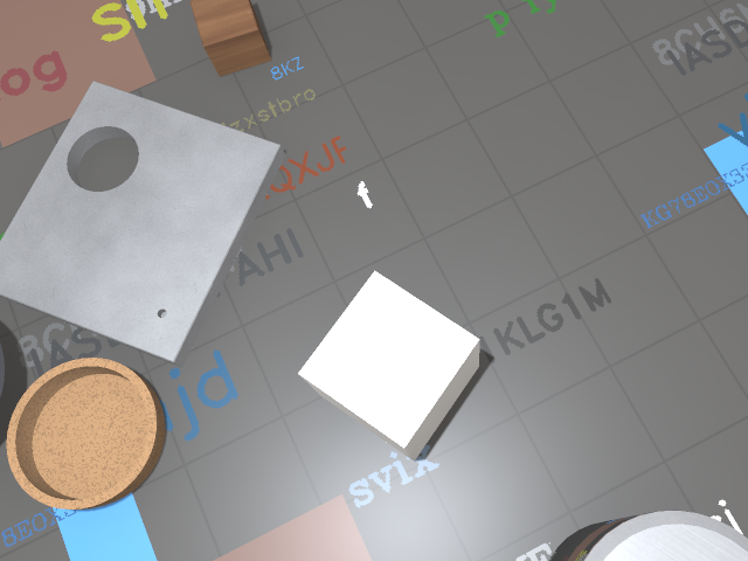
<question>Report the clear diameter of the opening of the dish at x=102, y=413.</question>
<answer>5.9 cm</answer>
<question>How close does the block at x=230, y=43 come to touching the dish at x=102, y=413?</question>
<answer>15.8 cm</answer>
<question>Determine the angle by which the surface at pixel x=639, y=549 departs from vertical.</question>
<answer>90 deg</answer>
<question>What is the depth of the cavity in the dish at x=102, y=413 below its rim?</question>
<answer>1.2 cm</answer>
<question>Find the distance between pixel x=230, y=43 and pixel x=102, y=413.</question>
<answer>19.0 cm</answer>
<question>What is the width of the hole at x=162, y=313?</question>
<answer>0.4 cm</answer>
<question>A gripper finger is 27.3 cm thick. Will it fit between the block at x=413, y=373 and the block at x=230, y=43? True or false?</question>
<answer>false</answer>
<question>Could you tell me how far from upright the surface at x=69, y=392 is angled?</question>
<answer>89 deg</answer>
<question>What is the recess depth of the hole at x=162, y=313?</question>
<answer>0.5 cm</answer>
